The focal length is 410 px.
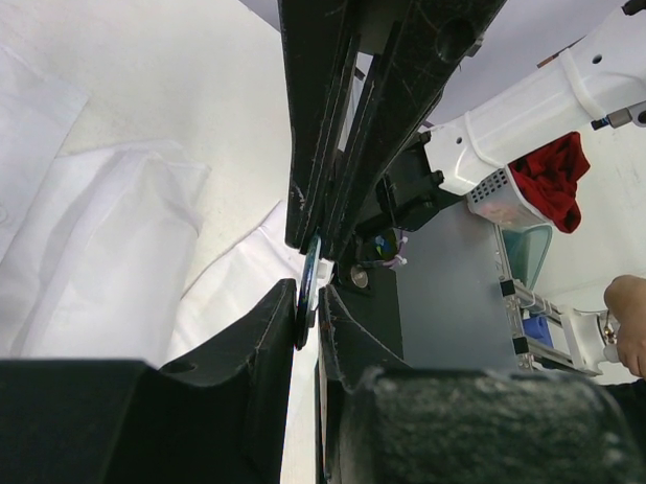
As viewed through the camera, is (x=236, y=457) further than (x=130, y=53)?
No

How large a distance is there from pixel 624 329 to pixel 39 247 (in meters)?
0.997

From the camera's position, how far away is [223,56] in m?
0.464

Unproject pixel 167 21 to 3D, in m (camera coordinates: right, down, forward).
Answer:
(-0.161, -0.228, 0.422)

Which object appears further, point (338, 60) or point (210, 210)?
point (210, 210)

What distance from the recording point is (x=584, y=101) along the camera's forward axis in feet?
1.059

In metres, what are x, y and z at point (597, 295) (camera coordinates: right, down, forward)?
(1.311, 0.255, 1.950)

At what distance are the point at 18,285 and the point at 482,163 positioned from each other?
1.245ft

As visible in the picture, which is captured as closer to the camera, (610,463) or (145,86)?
(610,463)

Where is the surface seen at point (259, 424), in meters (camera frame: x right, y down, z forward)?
(-0.012, 0.034, 0.076)

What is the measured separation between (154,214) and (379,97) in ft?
0.791

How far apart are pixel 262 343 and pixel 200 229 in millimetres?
267

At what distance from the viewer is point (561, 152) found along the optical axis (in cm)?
81.8

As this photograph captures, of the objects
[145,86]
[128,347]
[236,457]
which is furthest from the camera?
[145,86]

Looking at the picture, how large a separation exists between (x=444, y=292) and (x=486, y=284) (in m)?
0.182

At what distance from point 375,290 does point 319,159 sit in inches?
16.16

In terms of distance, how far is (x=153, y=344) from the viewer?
0.893 feet

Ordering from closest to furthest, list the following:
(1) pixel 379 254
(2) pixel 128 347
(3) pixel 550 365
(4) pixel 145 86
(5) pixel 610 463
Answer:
(5) pixel 610 463 < (2) pixel 128 347 < (4) pixel 145 86 < (1) pixel 379 254 < (3) pixel 550 365

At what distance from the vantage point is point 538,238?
45.30 inches

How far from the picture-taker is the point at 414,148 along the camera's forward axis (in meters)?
0.430

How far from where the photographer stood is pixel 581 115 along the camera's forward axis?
33.3 centimetres

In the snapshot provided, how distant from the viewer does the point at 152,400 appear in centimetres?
3.7

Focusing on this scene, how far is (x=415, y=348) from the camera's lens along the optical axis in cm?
54.0
